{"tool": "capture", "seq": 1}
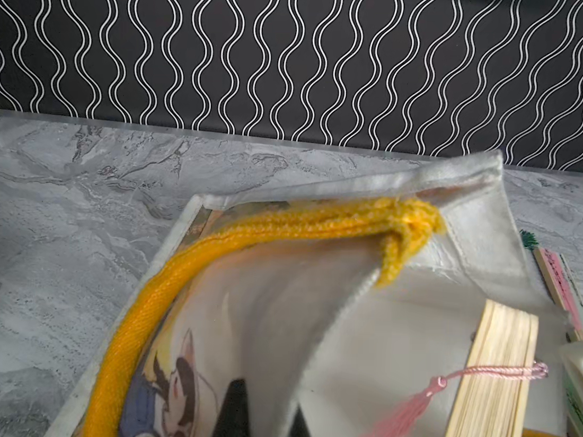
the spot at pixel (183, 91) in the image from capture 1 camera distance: 503 mm
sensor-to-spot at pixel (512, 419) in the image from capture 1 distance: 163 mm
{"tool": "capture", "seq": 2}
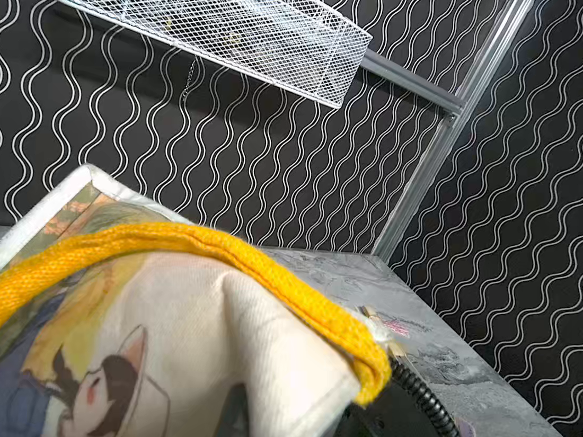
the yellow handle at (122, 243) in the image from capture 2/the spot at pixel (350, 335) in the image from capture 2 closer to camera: The spot at pixel (350, 335) in the image from capture 2
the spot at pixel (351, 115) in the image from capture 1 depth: 551 mm
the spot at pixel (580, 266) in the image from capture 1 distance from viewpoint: 499 mm
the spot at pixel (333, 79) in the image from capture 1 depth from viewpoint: 508 mm
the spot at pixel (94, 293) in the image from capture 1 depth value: 343 mm
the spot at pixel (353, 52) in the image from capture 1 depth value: 486 mm
